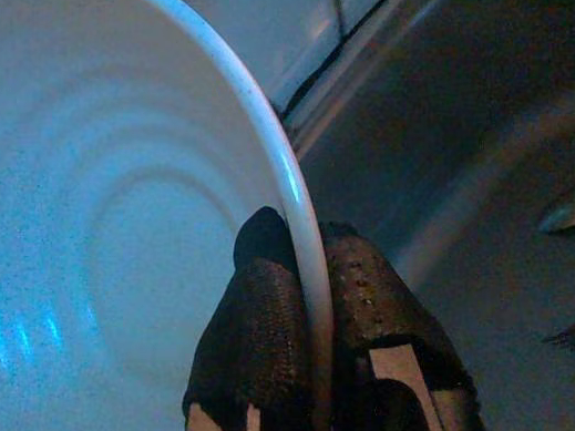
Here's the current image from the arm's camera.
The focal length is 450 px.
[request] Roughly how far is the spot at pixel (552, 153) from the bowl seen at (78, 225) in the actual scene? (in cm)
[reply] 43.2 cm
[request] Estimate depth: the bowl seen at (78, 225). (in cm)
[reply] 15.4 cm
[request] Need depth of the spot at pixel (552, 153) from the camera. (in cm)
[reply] 43.4 cm
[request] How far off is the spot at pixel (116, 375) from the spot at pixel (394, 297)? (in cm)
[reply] 12.1 cm
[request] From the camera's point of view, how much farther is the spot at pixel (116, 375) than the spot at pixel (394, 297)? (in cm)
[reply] 8.5 cm
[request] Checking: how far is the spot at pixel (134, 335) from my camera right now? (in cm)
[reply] 14.9 cm
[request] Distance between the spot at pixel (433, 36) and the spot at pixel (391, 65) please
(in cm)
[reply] 4.9 cm
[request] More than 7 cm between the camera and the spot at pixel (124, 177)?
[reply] yep
